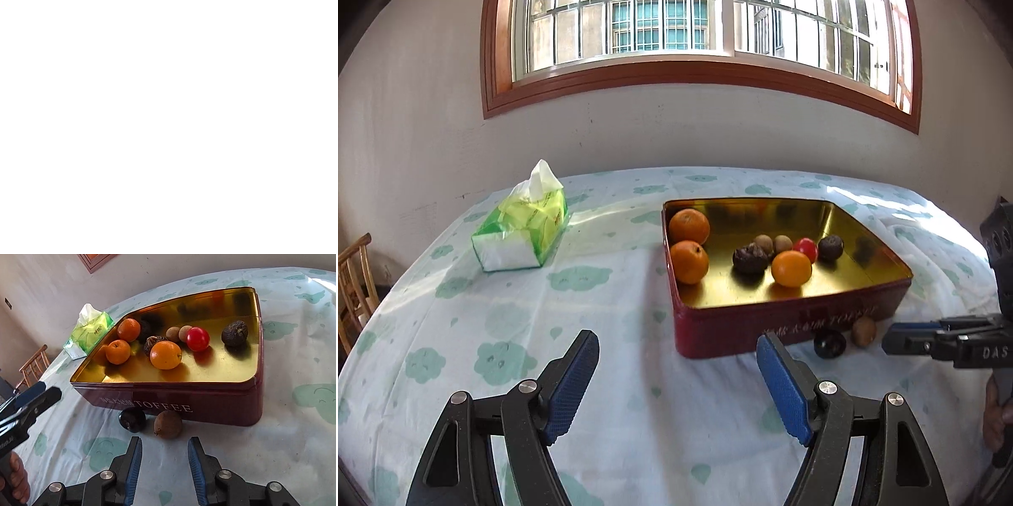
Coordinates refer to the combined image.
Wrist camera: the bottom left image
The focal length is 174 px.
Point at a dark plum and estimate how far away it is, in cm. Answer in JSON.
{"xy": [133, 419], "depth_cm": 16.7}
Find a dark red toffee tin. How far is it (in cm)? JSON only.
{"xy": [221, 403], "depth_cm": 11.7}
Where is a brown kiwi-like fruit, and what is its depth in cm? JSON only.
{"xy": [168, 424], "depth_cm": 14.2}
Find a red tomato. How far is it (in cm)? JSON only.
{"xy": [198, 339], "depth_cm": 19.6}
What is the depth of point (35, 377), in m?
1.117
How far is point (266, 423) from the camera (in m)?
0.120
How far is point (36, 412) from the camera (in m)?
0.146
